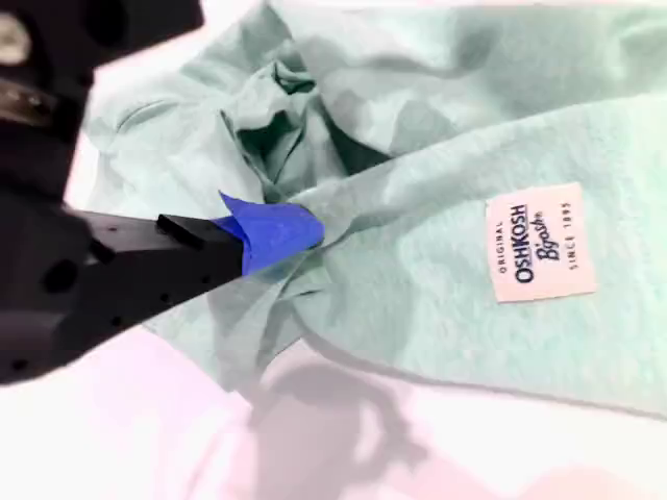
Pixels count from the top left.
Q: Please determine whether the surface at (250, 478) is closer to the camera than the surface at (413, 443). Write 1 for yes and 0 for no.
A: 0
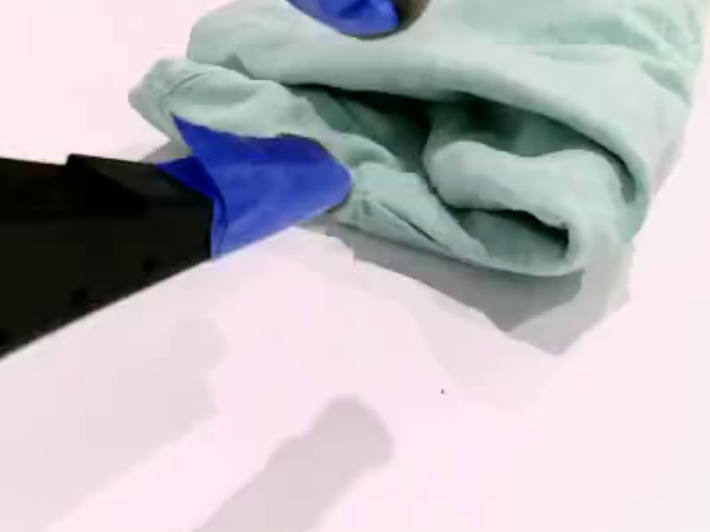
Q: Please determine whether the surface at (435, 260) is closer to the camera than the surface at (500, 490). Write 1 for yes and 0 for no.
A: 0
